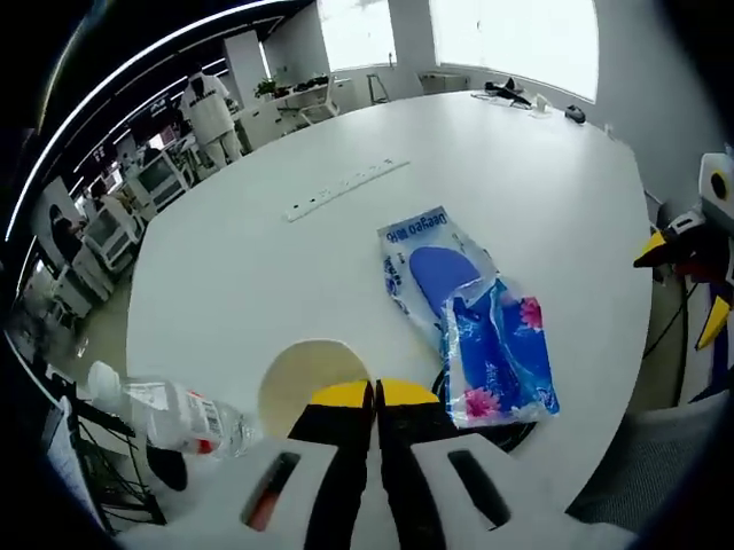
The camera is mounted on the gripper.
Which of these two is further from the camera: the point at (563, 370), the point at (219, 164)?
the point at (219, 164)

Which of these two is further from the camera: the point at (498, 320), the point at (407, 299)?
the point at (407, 299)

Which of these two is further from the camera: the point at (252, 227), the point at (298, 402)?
the point at (252, 227)

